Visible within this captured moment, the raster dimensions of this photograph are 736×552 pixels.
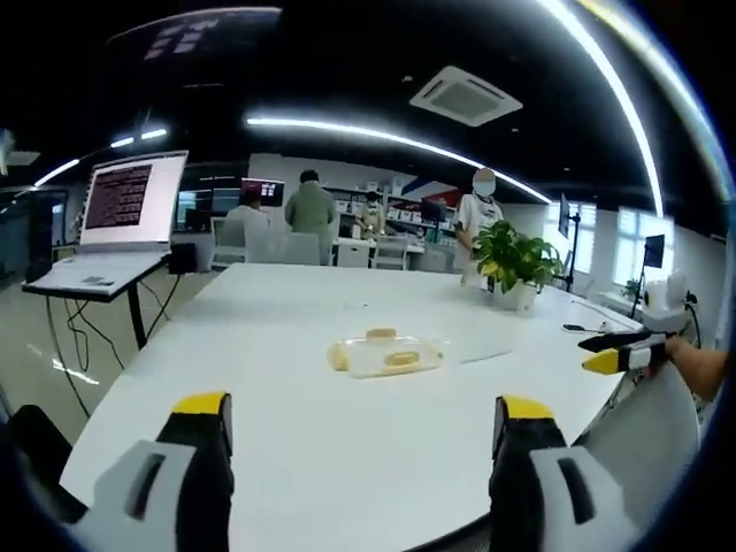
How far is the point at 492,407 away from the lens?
0.290 meters

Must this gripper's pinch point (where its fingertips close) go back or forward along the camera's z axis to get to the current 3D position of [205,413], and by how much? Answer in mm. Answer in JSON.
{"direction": "back", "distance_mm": 51}

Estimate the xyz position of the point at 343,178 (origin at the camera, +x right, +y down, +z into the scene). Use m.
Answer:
(-0.559, -2.710, 5.765)

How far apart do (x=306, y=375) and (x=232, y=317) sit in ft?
0.899

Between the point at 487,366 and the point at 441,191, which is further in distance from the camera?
the point at 441,191

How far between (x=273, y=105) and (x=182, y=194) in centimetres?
295.3

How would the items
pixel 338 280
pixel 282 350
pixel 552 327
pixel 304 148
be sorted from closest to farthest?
pixel 282 350 < pixel 552 327 < pixel 338 280 < pixel 304 148

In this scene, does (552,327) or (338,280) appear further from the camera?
(338,280)

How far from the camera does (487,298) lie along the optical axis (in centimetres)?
95.5

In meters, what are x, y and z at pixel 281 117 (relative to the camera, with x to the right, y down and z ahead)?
(-1.464, -2.915, 3.310)

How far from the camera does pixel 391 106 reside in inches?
112.22

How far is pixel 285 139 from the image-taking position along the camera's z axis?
472.3 cm

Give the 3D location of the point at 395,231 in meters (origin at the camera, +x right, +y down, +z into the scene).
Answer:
(0.769, -1.379, 6.141)

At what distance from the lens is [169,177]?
15.34 inches

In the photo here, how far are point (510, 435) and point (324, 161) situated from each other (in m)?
6.362

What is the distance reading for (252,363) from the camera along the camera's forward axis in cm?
34.8

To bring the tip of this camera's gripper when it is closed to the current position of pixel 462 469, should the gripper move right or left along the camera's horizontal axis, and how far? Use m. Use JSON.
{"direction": "right", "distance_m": 0.107}

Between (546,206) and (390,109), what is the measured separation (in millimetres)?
5054

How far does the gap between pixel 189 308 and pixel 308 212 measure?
7.421ft

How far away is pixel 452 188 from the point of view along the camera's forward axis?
622.4cm

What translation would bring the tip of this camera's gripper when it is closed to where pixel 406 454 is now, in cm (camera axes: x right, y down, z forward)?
(4.7, 13.4, 9.0)

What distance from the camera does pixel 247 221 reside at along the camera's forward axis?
226.5 centimetres

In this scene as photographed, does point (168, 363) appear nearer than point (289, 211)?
Yes

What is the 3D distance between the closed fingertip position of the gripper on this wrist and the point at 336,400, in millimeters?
206

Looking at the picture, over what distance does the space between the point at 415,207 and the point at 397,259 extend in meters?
3.318

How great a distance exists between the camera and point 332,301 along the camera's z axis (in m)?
0.704

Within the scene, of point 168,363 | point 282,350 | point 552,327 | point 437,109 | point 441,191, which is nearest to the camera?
point 168,363
